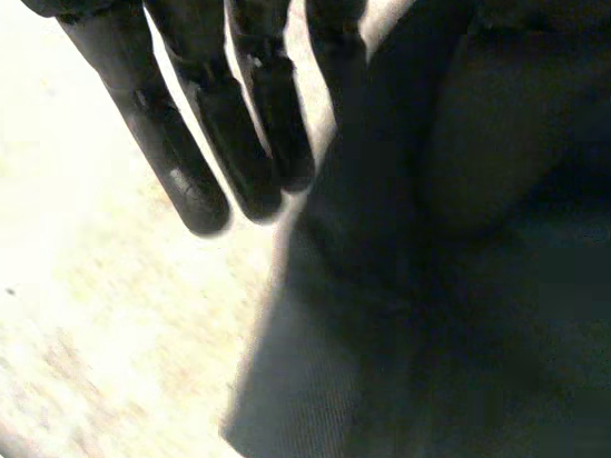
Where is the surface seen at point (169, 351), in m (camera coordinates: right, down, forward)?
(-0.143, 0.130, 0.466)

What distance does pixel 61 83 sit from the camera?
1.640 feet

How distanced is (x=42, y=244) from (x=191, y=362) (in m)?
0.209

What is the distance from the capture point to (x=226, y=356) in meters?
0.462

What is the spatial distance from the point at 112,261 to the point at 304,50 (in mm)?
313

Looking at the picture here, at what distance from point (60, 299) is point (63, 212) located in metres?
0.094

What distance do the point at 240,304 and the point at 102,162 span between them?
0.218 metres

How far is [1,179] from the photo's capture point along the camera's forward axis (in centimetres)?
49.5

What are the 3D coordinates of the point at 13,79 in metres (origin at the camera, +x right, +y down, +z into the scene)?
(-0.326, -0.168, 0.504)

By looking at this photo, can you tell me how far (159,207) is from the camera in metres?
0.481

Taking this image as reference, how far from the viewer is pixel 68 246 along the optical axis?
0.484m

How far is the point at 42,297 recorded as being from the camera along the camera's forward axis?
0.481 metres

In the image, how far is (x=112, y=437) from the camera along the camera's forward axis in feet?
1.519

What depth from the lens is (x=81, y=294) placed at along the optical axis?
47.8cm

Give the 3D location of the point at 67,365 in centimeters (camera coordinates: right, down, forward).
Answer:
(-25.3, 14.5, 47.3)

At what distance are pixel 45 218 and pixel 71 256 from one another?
0.052m

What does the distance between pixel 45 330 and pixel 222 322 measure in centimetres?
19.2

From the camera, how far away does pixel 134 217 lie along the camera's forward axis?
18.96 inches
